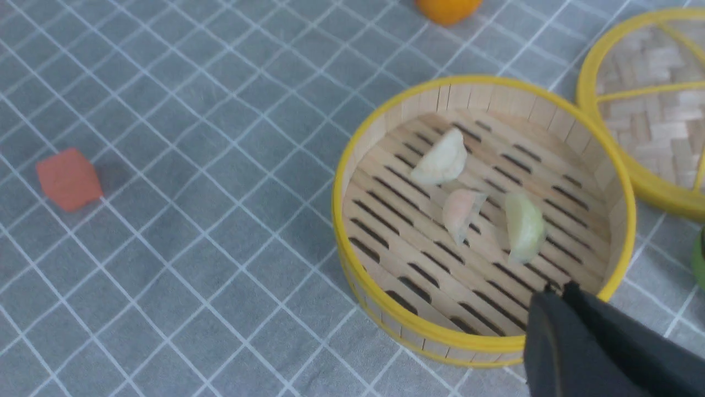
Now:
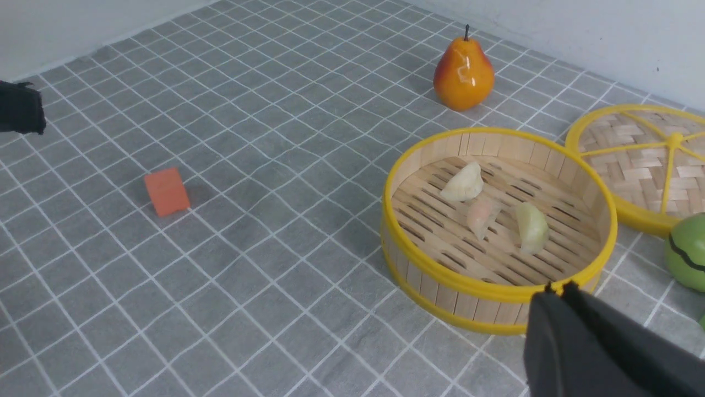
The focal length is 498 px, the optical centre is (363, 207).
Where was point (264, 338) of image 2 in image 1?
[197, 381]
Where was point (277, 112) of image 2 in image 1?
[207, 39]
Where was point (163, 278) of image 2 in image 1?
[76, 301]
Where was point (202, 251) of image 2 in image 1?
[120, 260]
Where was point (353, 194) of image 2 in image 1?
[305, 169]
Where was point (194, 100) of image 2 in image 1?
[101, 26]
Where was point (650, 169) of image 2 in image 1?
[687, 123]
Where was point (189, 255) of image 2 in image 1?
[105, 266]
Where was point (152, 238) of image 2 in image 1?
[60, 243]
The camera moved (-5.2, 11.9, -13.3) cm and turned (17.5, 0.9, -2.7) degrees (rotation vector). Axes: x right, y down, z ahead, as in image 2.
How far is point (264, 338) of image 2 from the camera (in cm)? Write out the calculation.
Same point in image 1: (197, 381)
Lens distortion: small
With the camera's turn undone = (197, 381) rotated by (-17.5, -0.9, 2.7) degrees = (145, 570)
Shift in y = 570 - 338 = 232 px
Pixels from centre = 570 - 207 = 363 px
Depth = (focal length * move down - pixels from centre * move ahead) / shift = (498 * 11.9 - 363 * (-13.3)) / 232 = (5926.2 - (-4827.9)) / 232 = 10754.1 / 232 = 46.4 cm
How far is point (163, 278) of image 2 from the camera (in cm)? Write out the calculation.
Same point in image 1: (76, 301)
Lens distortion: small
With the camera's turn undone = (76, 301) rotated by (-17.5, -0.9, 2.7) degrees = (24, 459)
Shift in y = 459 - 278 = 181 px
Pixels from centre = 459 - 207 = 252 px
Depth = (focal length * move down - pixels from centre * move ahead) / shift = (498 * 11.9 - 252 * (-13.3)) / 181 = (5926.2 - (-3351.6)) / 181 = 9277.8 / 181 = 51.3 cm
